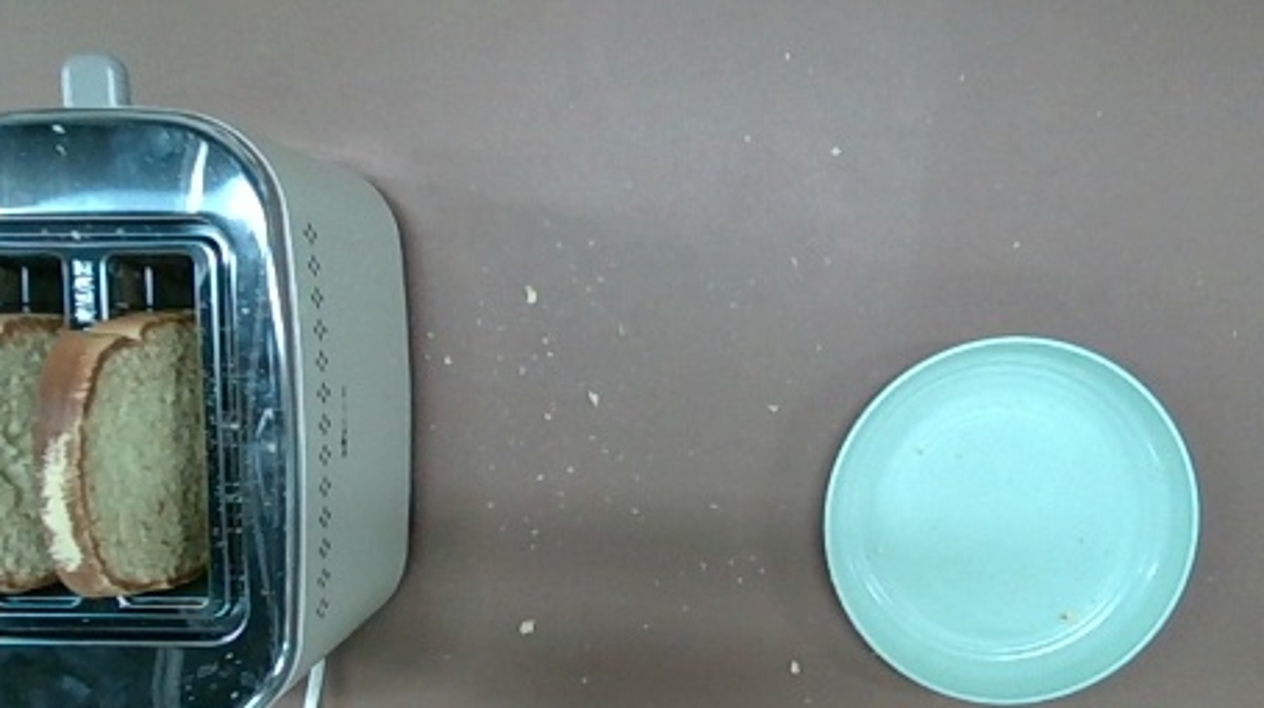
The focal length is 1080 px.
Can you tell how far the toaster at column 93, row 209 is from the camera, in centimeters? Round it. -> ~41cm
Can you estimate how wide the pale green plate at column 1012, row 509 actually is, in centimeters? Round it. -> ~20cm
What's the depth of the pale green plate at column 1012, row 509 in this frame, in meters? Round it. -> ~0.59m
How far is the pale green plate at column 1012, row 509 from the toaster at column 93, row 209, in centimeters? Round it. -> ~46cm
